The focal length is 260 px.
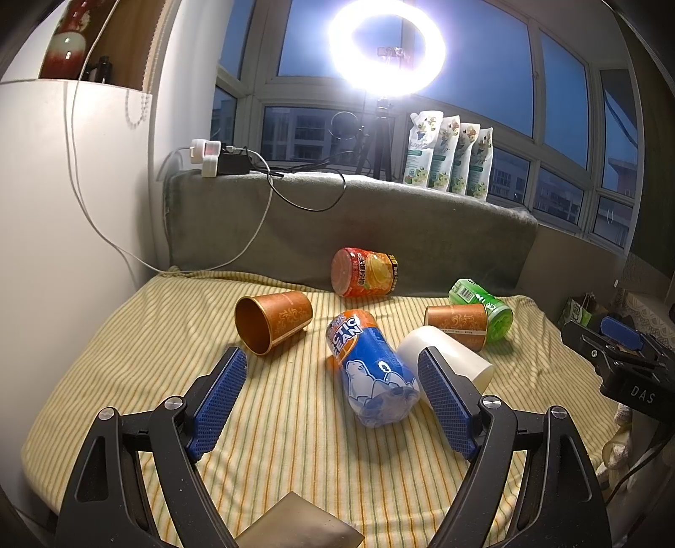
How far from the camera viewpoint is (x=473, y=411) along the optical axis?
6.8cm

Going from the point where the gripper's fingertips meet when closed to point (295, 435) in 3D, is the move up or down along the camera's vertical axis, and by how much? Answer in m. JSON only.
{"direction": "down", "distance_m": 0.105}

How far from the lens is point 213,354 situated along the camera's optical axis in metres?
0.287

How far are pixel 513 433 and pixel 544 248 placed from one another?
2.228 ft

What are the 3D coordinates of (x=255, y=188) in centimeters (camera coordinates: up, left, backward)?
(16.8, 13.8, -43.6)

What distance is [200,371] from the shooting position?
0.258m

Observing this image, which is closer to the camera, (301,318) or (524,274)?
(301,318)

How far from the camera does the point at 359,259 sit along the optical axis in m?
0.413

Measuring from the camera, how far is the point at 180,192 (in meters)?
0.432

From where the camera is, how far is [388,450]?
0.635 ft

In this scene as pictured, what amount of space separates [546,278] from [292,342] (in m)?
0.681

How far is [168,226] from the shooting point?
45.2cm

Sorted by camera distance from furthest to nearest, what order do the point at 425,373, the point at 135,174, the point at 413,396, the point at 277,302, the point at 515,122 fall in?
1. the point at 515,122
2. the point at 135,174
3. the point at 277,302
4. the point at 413,396
5. the point at 425,373

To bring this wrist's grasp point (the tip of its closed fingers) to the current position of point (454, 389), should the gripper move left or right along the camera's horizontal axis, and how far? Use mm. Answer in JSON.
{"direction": "right", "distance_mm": 44}

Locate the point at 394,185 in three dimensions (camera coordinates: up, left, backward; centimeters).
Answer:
(18.0, -11.6, -45.6)

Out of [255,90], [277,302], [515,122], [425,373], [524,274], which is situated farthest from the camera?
[515,122]

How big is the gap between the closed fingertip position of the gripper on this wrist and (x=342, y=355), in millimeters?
130

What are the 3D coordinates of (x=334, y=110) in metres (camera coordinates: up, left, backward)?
(0.814, -0.009, -1.048)

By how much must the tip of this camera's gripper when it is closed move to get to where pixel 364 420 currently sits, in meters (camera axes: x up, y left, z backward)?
(-0.089, -0.029, -0.076)

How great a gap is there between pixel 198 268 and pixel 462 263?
0.561 m

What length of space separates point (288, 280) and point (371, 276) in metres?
0.168

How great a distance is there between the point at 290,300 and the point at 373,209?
0.813ft

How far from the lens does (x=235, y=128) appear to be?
3.163 feet

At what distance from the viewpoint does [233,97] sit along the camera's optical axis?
86.4cm

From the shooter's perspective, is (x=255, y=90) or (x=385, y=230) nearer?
(x=385, y=230)

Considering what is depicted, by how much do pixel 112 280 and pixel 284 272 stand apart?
343 mm

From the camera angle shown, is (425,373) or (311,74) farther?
(311,74)
